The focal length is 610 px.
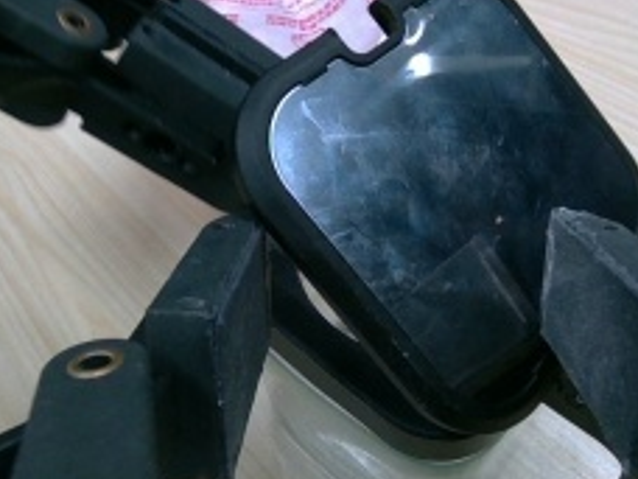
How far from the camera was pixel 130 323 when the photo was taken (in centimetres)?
22.9

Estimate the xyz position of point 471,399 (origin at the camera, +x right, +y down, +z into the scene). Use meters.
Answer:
(0.029, 0.030, 0.113)

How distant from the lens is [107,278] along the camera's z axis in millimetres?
242

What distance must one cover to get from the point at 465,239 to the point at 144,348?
0.226 ft

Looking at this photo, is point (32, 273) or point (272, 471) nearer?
point (272, 471)

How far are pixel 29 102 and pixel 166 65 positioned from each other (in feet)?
0.072

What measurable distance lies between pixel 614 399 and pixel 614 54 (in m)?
0.284

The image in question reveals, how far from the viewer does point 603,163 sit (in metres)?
0.127

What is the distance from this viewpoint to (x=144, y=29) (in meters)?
0.102

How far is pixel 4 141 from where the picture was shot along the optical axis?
0.295 meters

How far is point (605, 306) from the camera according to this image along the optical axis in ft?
0.238

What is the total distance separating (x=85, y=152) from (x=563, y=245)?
0.823 feet

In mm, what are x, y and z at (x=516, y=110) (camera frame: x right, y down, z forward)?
(41, -27, 123)

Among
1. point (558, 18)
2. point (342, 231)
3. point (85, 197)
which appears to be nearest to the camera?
point (342, 231)

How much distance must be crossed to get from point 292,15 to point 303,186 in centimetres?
19.4

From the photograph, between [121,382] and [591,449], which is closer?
[121,382]

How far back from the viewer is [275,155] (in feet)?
0.353

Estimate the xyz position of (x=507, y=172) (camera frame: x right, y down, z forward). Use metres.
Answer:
(0.038, -0.014, 0.121)

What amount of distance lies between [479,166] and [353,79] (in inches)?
1.20

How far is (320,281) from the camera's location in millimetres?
107

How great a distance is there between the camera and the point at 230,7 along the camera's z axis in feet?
0.914

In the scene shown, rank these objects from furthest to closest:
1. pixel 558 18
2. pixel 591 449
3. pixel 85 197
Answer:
pixel 558 18
pixel 85 197
pixel 591 449

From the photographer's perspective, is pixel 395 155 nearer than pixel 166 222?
Yes
